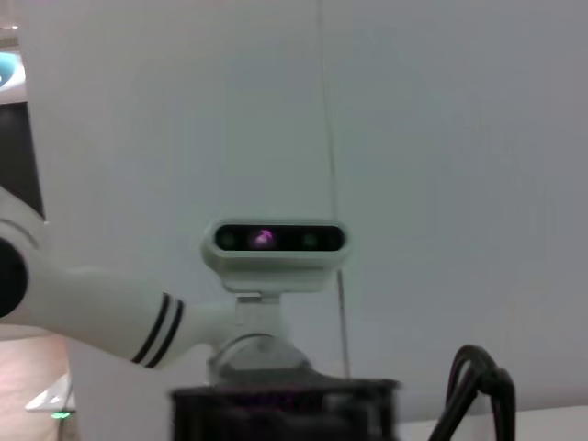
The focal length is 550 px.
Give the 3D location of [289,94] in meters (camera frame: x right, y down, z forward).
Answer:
(-0.015, -0.178, 0.776)

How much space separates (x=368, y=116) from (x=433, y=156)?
0.107 metres

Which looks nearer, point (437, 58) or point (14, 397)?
point (437, 58)

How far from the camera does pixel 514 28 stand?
75.4cm

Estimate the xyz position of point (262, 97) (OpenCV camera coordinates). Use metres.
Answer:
(-0.053, -0.173, 0.777)

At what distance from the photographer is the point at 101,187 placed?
0.796 metres

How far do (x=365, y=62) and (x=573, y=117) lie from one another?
11.55 inches

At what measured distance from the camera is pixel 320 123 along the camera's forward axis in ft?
2.559

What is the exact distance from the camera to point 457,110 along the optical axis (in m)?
0.774

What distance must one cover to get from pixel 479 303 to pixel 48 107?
669 mm

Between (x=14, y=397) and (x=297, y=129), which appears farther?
(x=14, y=397)

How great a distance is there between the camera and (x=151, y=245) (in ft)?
2.650

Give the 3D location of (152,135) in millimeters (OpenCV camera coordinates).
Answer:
(-207, -122, 786)

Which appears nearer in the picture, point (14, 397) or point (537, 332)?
point (537, 332)

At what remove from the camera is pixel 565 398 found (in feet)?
2.662

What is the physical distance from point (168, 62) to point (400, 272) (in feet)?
1.444

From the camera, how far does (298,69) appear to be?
0.772m

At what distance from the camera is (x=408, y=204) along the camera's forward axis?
0.794 m

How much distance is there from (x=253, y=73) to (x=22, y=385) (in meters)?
3.089

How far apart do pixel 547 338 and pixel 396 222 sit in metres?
0.273

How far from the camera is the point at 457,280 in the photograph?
2.641 ft
